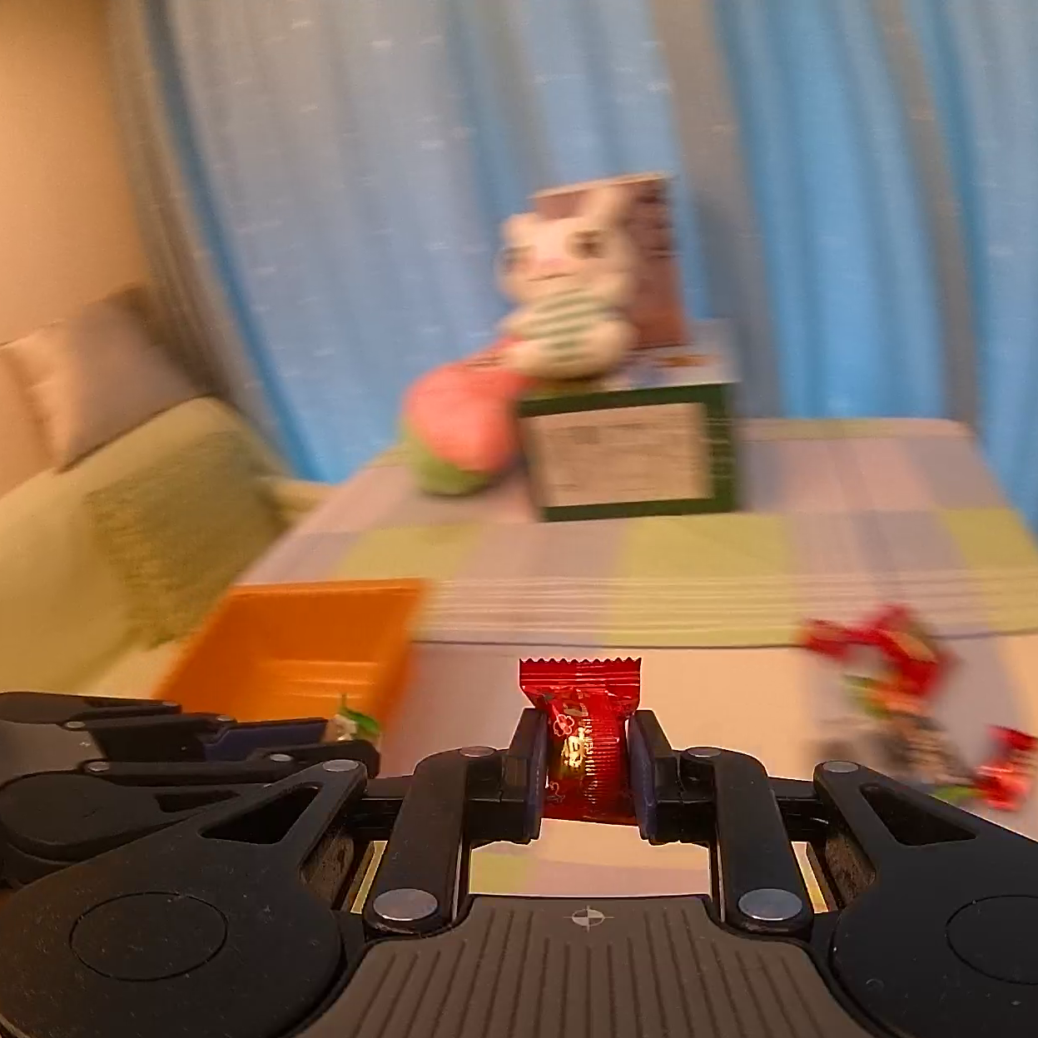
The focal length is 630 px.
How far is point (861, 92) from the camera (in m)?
0.53
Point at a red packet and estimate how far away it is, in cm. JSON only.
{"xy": [586, 700], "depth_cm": 14.1}
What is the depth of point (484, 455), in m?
0.63
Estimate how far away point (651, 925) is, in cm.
5.5
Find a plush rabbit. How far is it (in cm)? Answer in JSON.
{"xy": [568, 272], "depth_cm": 52.1}
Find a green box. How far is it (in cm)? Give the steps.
Location: (646, 441)
Opposite edges: (519, 427), (732, 416)
Size in the image = sqrt((732 - 519)^2 + (427 - 416)^2) = 213 px
Actual size: about 19.6 cm
Distance from the camera = focal length * actual size / size in the image = 630 * 19.6 / 213 = 58.0 cm
